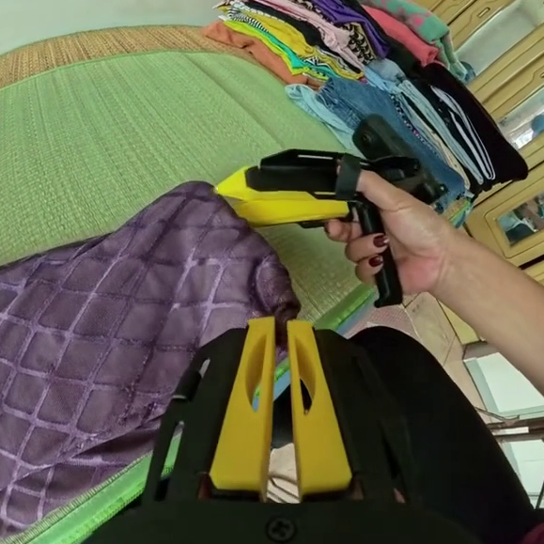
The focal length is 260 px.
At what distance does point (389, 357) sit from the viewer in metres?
0.385

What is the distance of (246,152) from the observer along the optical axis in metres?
0.596

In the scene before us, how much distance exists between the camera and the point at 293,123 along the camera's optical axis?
75.0cm

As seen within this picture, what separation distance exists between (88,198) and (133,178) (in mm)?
91

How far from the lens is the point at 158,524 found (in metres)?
0.036

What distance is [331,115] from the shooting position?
77.9cm

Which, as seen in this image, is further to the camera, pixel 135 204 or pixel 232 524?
pixel 135 204

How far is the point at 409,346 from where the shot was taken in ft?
1.345

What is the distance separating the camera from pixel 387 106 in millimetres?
867

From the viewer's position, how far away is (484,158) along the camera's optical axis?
88.6cm

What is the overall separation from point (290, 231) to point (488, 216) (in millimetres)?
1773

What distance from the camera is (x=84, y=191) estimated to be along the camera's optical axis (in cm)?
40.1

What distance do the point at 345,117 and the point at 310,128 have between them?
0.114 metres

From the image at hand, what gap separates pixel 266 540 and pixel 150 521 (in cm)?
2.6

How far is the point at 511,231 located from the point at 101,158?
7.106 feet

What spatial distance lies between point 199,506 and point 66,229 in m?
0.466

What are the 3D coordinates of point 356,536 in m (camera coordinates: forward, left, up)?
(0.034, -0.018, -0.053)

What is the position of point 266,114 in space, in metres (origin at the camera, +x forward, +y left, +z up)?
(0.719, 0.019, 0.463)

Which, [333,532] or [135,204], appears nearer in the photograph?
[333,532]

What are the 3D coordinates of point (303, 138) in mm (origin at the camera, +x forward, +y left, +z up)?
(729, -88, 388)
